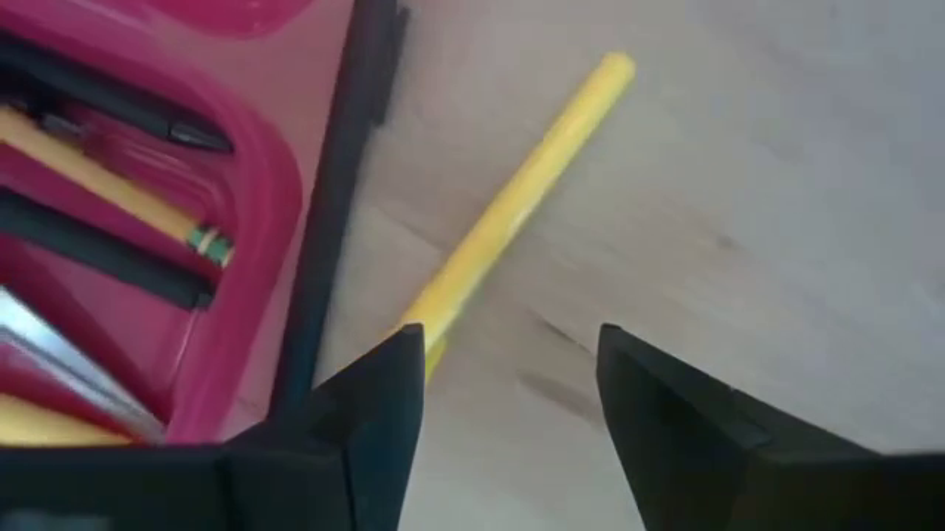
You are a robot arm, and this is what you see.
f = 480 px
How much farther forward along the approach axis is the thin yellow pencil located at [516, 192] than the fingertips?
2.4 cm
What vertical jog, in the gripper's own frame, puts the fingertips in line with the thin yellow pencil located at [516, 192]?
up by 3.1 cm
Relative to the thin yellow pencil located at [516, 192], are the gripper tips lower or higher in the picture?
lower
